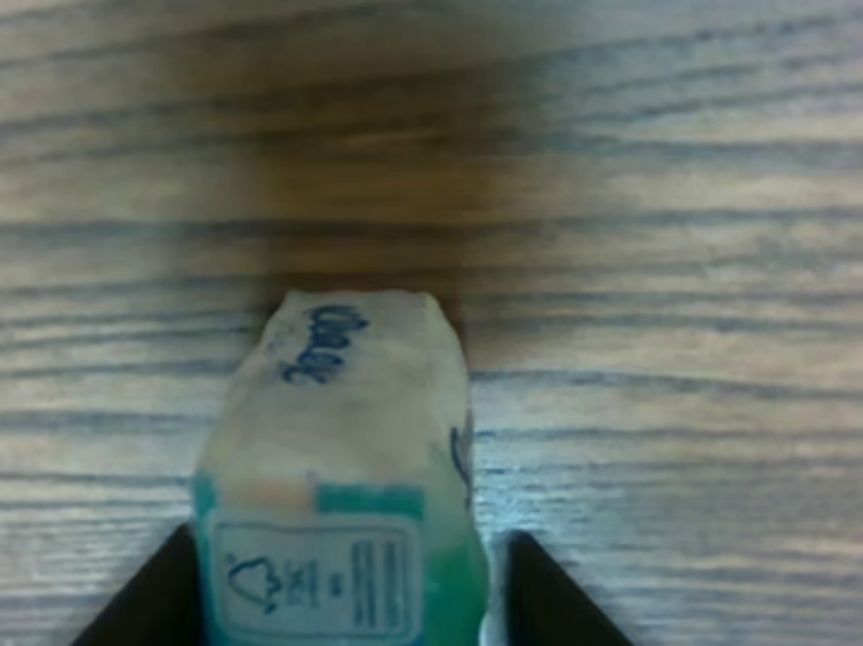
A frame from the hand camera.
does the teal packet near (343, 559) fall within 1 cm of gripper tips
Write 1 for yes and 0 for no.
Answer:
0
